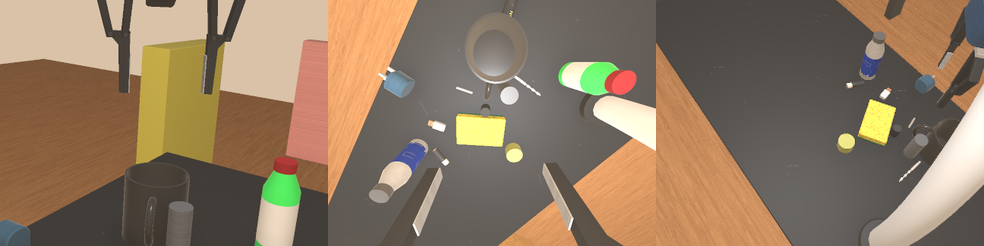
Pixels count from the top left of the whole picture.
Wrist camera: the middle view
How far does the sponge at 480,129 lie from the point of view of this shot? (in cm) 31.9 cm
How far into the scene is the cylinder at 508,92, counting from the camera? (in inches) 9.3 in
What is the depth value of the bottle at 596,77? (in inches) 8.0 in
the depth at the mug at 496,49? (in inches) 10.9 in
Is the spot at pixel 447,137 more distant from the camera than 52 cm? no
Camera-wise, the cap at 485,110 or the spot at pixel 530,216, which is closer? the cap at 485,110
